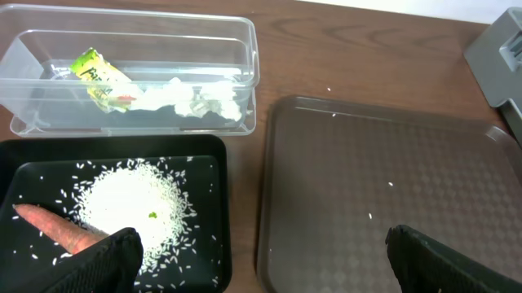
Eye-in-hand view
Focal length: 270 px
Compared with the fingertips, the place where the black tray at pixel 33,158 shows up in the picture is higher.
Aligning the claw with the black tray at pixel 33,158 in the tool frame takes 28.9cm left and 8.6cm down.
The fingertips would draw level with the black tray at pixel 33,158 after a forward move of 21.9cm.
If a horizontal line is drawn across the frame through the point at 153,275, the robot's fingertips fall above it.
